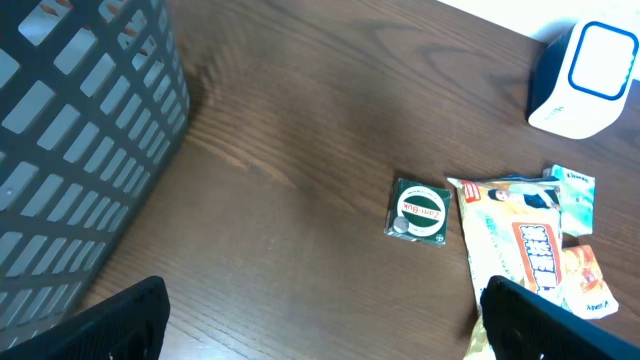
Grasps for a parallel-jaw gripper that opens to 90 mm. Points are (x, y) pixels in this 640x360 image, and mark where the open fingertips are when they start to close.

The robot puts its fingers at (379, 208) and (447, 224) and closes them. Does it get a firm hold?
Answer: Yes

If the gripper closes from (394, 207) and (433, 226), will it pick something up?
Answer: No

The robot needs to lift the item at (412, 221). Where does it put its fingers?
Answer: [[388, 181], [423, 252]]

